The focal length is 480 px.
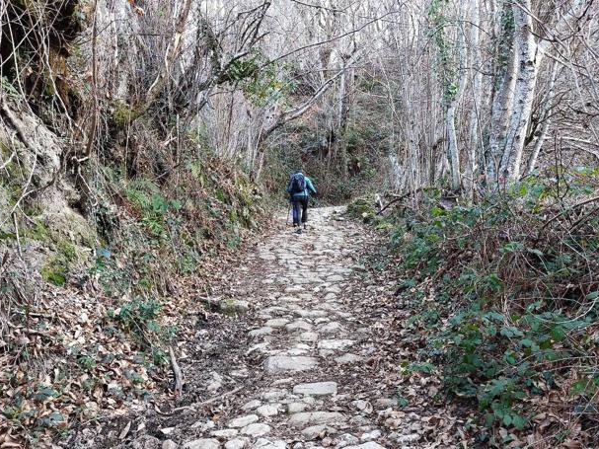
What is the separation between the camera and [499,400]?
3221 mm

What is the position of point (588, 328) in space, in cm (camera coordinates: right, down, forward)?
(203, 73, 337)

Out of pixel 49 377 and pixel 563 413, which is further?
pixel 49 377

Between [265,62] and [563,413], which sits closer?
[563,413]

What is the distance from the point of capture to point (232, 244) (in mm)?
9520

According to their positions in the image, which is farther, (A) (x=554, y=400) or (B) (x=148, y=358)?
(B) (x=148, y=358)

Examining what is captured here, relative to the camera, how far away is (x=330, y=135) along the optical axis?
2326 centimetres

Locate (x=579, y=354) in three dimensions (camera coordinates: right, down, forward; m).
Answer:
(1.88, 0.87, 3.22)

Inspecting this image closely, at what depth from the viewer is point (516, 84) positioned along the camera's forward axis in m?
6.54

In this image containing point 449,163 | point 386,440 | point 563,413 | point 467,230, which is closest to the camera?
point 563,413

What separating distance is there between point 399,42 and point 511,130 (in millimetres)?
4590

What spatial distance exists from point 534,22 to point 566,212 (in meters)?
3.78

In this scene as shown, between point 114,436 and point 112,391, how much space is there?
0.50 metres

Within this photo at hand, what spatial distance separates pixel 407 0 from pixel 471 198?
191 inches

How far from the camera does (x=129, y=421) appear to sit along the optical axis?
12.5 feet

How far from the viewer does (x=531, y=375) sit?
3.21 metres

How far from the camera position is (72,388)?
3850 mm

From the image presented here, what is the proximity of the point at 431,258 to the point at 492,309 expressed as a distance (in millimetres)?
2623

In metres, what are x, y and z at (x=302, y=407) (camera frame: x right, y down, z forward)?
(0.02, 1.51, 4.01)

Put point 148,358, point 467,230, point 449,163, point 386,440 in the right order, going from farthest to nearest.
point 449,163, point 467,230, point 148,358, point 386,440

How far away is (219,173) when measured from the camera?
11317 mm

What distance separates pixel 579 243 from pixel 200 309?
443 cm

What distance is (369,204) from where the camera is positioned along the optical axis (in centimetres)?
1495
